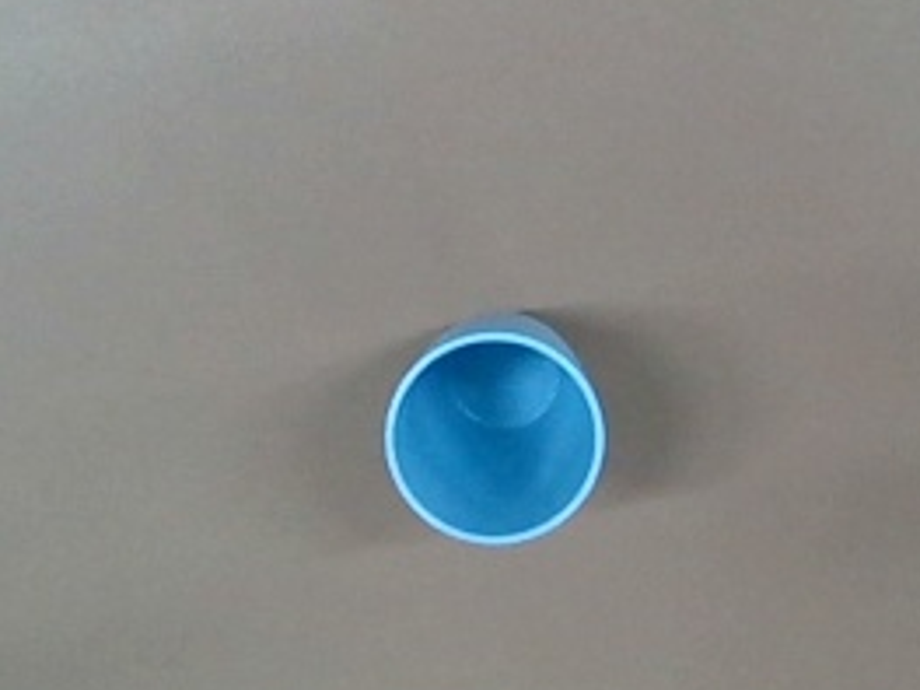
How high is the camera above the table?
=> 57.3 cm
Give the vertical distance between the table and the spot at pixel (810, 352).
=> 0.0 cm
